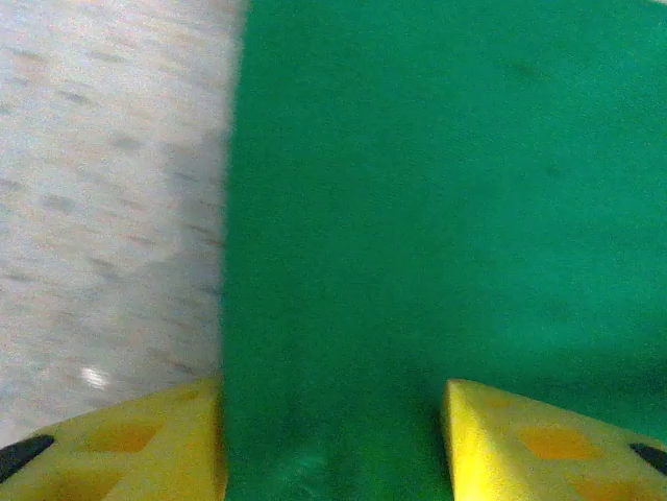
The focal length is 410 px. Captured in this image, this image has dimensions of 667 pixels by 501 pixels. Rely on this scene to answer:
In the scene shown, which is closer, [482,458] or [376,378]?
[482,458]

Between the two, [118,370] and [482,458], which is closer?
[482,458]

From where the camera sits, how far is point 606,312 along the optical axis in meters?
0.107

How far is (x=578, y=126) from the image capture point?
10.4cm

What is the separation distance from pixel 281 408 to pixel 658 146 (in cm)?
11.5

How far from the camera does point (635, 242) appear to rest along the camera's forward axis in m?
0.109

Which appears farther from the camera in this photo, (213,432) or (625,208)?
(625,208)

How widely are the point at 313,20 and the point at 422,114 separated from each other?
32 mm

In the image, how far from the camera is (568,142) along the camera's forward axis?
0.104 metres

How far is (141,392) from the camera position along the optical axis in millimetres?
95

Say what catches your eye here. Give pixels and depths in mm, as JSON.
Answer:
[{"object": "t-shirt", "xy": [438, 209], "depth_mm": 99}]

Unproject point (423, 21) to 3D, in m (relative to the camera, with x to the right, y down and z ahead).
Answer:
(0.020, -0.051, 0.090)

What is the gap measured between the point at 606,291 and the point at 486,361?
0.039m

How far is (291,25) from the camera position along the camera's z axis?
8.6 centimetres

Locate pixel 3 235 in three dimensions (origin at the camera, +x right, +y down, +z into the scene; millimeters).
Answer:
(-68, -3, 83)

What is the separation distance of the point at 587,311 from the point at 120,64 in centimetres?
12.5

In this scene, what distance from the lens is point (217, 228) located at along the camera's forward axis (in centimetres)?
9.2

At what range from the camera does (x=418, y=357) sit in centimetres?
9.7
